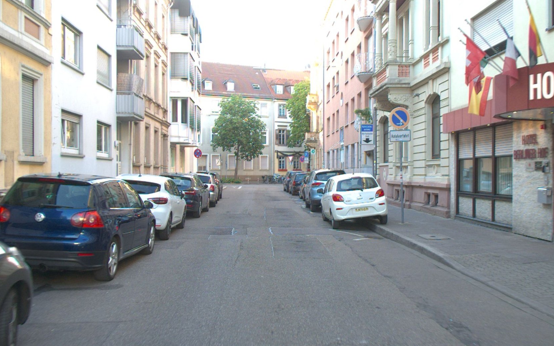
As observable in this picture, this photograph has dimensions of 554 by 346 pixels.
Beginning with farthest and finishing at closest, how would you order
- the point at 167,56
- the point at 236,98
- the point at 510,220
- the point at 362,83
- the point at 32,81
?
the point at 236,98
the point at 167,56
the point at 362,83
the point at 32,81
the point at 510,220

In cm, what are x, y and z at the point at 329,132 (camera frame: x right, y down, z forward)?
(456, -335, 4627)

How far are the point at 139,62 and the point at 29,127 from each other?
42.9 feet

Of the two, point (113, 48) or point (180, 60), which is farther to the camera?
point (180, 60)

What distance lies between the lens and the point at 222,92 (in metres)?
78.0

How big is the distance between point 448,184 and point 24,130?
40.1 ft

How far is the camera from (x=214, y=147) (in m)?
71.9

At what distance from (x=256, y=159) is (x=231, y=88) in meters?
10.7

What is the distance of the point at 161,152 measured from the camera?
32.5 metres

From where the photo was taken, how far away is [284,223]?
17.0 meters

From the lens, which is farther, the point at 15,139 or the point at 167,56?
the point at 167,56

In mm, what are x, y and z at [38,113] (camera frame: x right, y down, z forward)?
(-6506, -1549, 14703)

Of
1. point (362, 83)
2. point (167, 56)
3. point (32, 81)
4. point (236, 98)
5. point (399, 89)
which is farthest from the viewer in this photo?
point (236, 98)

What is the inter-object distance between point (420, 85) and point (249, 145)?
51900mm

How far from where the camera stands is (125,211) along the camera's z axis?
27.8 feet

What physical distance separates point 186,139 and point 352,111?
37.2 ft

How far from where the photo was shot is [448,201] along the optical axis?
1671 cm

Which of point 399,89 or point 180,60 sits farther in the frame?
point 180,60

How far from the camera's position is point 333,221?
1538cm

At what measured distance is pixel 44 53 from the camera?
48.1 feet

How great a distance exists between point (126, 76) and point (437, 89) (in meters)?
14.2

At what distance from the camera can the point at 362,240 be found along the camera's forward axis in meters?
12.9

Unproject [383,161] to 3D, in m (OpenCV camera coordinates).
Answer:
(5.29, -0.52, 26.58)
